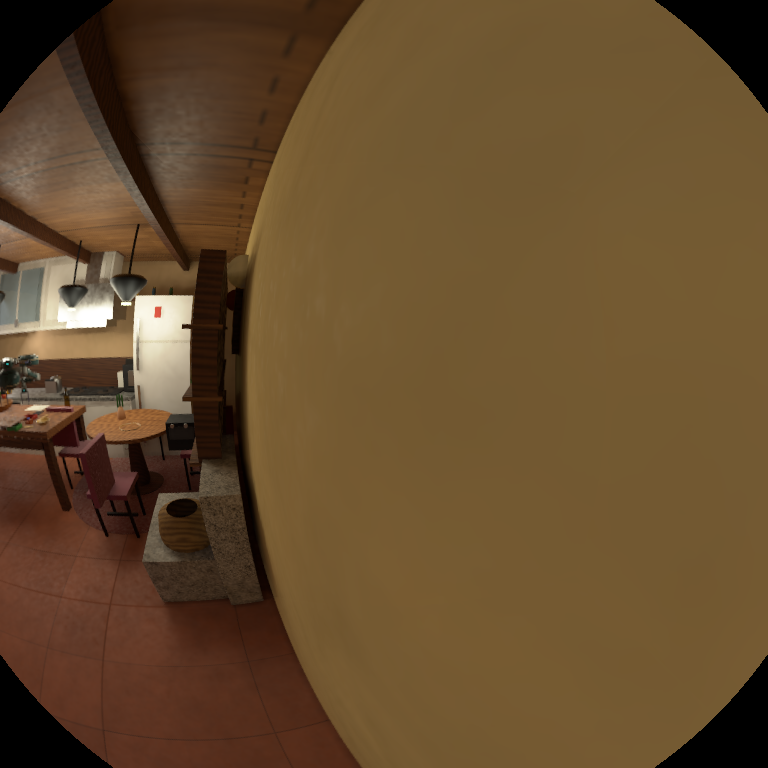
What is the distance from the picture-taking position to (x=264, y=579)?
165.5 cm

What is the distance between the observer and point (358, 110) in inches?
9.01

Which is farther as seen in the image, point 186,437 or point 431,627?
point 186,437

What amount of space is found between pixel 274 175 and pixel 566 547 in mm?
1582

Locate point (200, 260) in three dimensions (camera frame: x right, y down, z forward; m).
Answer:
(-1.114, -0.750, 1.353)

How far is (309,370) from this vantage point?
33.1cm

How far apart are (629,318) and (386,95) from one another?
0.971ft

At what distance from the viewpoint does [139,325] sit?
269.3 cm

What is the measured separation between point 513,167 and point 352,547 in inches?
11.87

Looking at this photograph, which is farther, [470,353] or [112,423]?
[112,423]

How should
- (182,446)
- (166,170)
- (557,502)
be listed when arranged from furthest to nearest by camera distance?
(182,446) > (166,170) > (557,502)

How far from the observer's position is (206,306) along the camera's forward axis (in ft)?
4.716

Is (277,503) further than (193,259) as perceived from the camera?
No

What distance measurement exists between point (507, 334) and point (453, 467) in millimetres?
67

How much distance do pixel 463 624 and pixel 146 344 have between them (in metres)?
4.241

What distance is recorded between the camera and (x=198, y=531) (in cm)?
136.0

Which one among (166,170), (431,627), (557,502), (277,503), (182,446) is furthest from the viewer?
(182,446)

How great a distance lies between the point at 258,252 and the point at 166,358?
2.956m

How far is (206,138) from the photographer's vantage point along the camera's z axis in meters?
0.955

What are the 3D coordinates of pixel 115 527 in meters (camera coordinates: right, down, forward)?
(-2.522, 1.348, 1.544)

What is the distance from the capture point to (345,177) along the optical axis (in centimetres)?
24.9

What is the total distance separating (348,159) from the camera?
0.245 meters

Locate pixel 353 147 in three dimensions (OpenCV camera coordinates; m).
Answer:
(-0.034, -0.261, 0.235)
